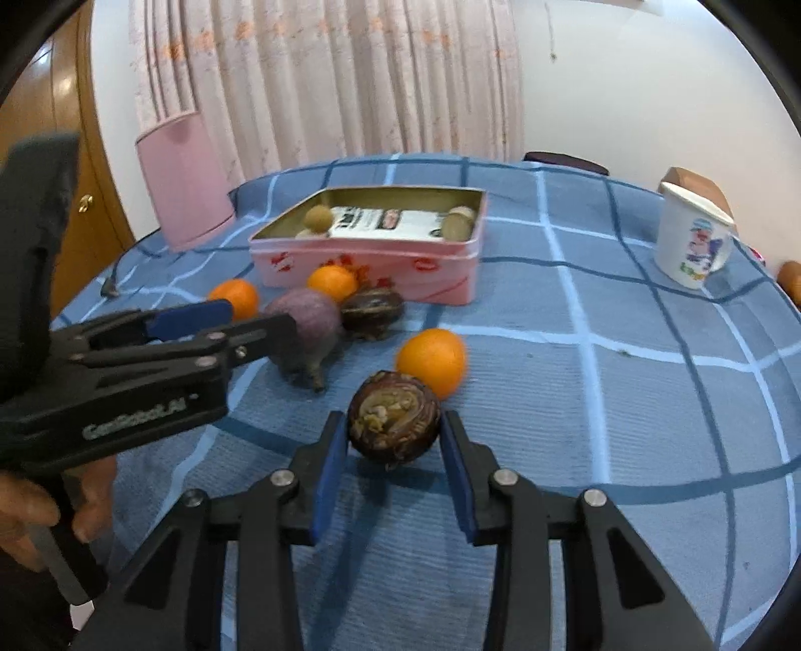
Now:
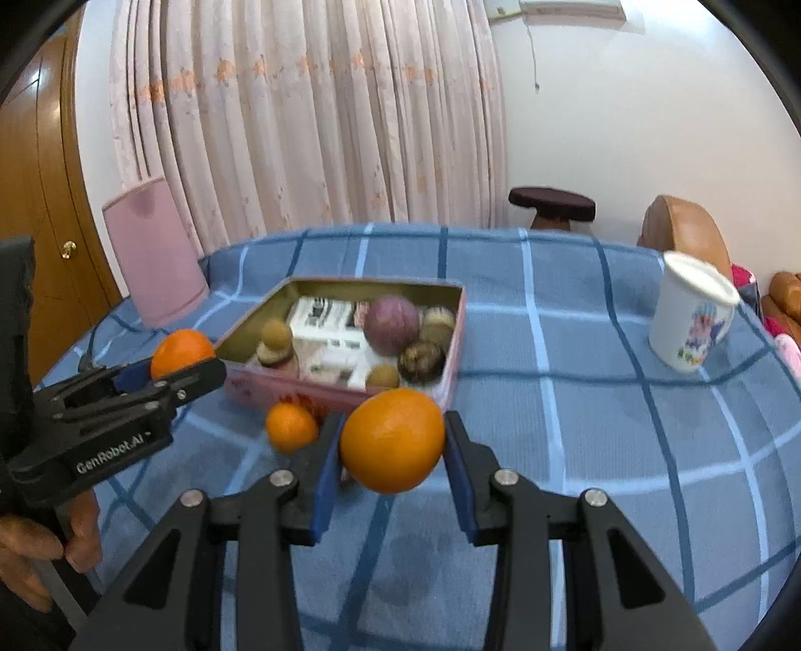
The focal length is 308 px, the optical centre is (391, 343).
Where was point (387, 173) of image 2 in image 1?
[403, 131]
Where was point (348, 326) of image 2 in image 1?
[378, 227]
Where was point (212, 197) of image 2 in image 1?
[231, 148]
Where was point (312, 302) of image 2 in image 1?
[343, 210]
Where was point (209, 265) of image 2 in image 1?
[237, 196]
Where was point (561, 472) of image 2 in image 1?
[585, 328]
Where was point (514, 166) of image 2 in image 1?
[529, 132]
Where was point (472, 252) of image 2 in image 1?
[491, 176]
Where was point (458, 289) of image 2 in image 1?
[479, 192]
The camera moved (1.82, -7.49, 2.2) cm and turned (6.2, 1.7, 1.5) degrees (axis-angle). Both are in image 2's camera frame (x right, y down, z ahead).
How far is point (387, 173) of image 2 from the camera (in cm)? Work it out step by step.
Match in image 1: (403, 131)
Lens distortion: too large to triangulate
Depth by eye ≈ 135.7 cm
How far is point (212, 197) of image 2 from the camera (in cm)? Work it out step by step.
Match in image 1: (231, 148)
Lens distortion: too large to triangulate
Depth by eye ≈ 85.4 cm
